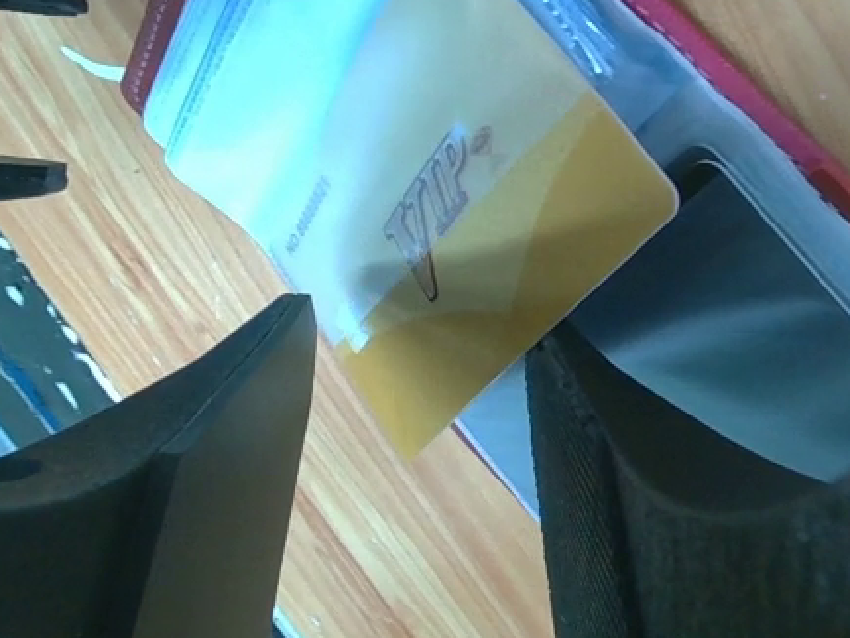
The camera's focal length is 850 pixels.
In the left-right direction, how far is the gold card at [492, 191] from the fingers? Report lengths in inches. 0.5 right
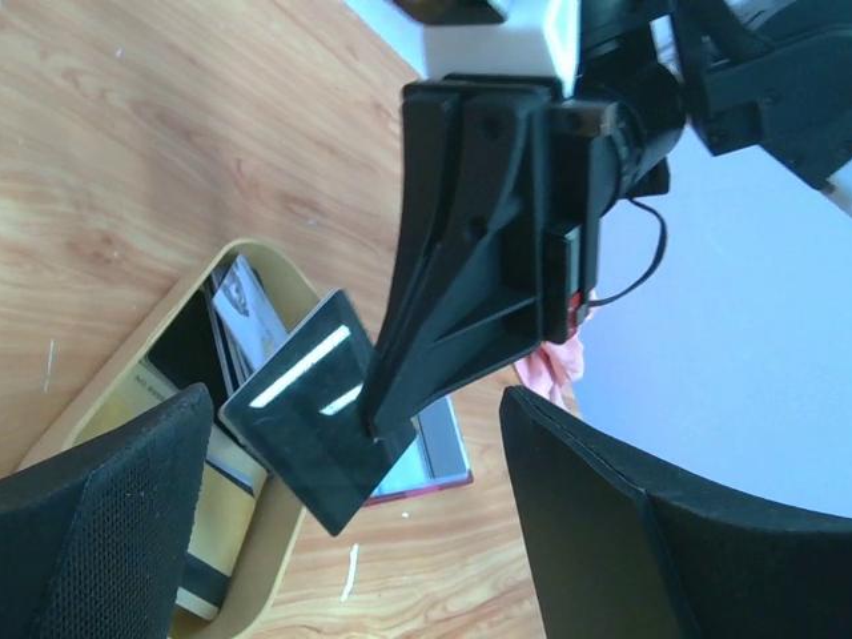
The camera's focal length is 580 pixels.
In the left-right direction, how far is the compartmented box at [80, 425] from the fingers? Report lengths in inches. 3.6 left
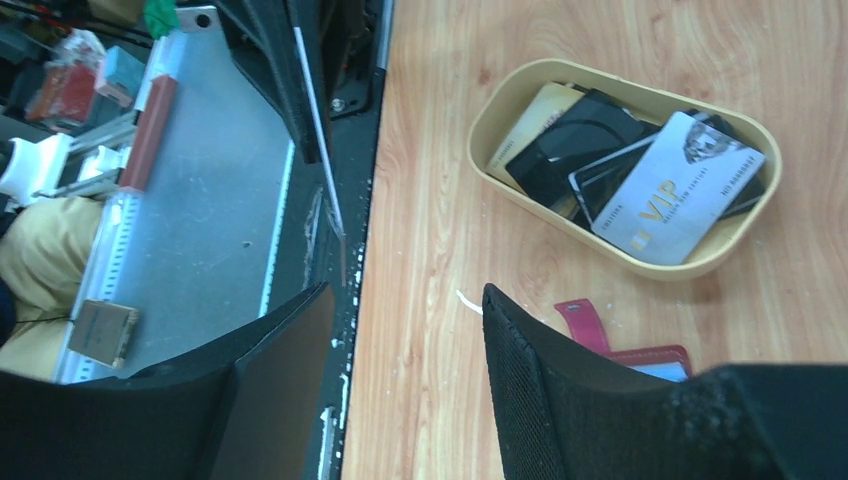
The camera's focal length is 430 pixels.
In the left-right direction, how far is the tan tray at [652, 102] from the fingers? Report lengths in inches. 6.1 right
